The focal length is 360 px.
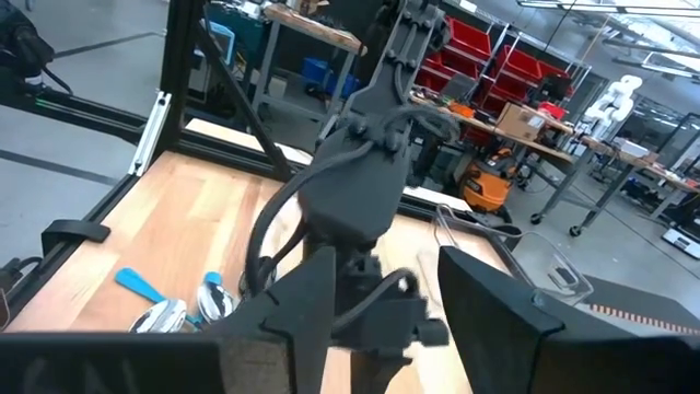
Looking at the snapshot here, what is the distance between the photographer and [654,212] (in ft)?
16.55

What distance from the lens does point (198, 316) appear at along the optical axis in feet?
1.26

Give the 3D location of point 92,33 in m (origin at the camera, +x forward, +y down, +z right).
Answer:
(3.266, -1.531, -2.405)

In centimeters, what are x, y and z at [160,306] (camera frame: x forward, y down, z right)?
(35.6, 11.0, -19.3)

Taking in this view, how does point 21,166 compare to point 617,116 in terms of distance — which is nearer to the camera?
point 21,166

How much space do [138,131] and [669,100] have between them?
616.3 cm

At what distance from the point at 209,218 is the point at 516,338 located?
526 millimetres

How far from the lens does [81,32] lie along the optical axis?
318.6cm

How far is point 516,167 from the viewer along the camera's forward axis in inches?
128.31

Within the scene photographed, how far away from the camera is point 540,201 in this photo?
3.92 metres

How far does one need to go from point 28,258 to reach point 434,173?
2.96 metres

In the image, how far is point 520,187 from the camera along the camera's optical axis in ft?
13.31

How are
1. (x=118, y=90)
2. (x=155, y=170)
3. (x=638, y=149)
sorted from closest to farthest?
(x=155, y=170) < (x=118, y=90) < (x=638, y=149)

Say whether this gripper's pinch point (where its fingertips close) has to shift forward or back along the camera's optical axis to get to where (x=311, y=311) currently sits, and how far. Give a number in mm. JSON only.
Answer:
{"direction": "back", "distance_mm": 38}

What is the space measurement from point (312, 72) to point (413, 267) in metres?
2.70

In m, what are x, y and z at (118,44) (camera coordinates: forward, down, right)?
(3.389, -1.483, -2.242)

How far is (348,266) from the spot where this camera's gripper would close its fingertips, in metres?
0.15

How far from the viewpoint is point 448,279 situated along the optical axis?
0.316 ft

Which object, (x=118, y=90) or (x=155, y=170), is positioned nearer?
(x=155, y=170)

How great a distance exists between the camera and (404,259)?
24.84 inches

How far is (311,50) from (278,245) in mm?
2720

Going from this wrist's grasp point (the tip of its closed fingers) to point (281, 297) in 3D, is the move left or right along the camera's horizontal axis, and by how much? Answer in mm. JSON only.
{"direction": "left", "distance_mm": 24}

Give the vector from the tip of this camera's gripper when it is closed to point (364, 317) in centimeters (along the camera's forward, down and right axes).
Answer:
(10.5, 5.4, -0.2)

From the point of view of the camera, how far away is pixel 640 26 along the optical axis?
448.9 centimetres

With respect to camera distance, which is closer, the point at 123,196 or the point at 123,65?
the point at 123,196

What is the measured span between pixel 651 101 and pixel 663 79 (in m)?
0.29

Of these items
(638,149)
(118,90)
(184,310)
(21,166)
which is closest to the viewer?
(184,310)
